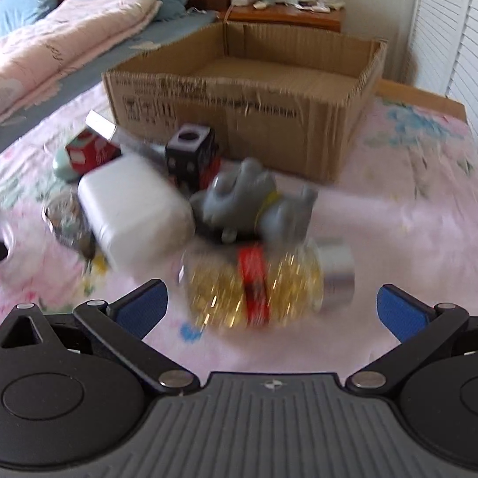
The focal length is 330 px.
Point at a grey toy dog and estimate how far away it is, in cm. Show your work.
Location: (244, 202)
Edges: (209, 185), (305, 233)
Span in pixels = √((305 - 209)² + (233 - 185)²) = 107 px
Physical span ≈ 6.8 cm
Depth = focal length × physical span / span in pixels = 330 × 6.8 / 107 = 21.0 cm
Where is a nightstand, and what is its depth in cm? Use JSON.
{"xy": [275, 14], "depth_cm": 105.8}
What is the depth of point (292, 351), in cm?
17.3
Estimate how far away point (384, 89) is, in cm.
43.4
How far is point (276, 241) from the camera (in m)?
0.197
